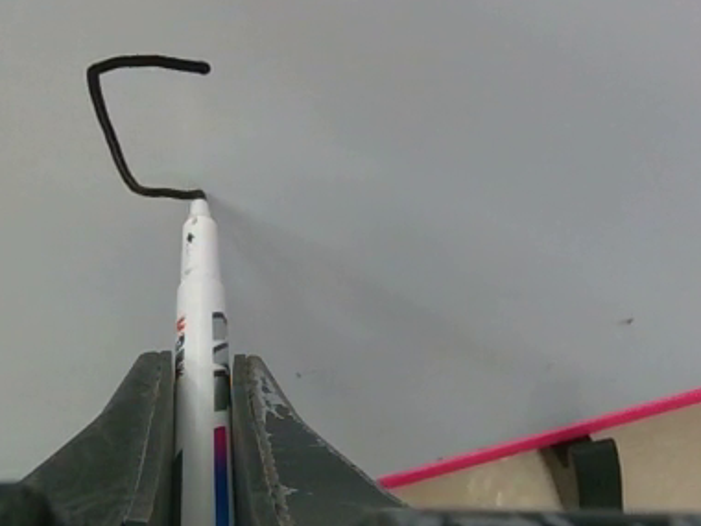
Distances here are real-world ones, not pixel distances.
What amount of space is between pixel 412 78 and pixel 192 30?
0.161 ft

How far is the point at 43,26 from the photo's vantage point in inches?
6.02

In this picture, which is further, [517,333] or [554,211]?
[517,333]

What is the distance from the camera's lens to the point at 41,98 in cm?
16.2

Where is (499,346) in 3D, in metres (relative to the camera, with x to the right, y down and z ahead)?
(0.041, 0.023, 0.237)

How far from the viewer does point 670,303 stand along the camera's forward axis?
0.239 m

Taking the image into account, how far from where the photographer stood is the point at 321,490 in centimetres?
8.4

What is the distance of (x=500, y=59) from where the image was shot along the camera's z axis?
179 millimetres

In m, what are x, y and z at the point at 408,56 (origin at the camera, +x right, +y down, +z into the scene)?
(0.012, -0.044, 0.174)

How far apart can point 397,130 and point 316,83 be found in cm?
2.3

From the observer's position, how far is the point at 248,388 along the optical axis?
0.119 metres

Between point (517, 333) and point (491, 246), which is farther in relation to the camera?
point (517, 333)

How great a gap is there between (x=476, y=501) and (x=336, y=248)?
12.0 cm

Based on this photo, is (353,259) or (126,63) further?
(353,259)

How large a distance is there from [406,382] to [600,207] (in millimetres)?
72

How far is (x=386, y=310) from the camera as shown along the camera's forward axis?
22.0 cm

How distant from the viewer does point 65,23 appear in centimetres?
15.3

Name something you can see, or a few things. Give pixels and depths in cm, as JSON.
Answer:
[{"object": "white marker", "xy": [196, 301], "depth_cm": 15.2}]
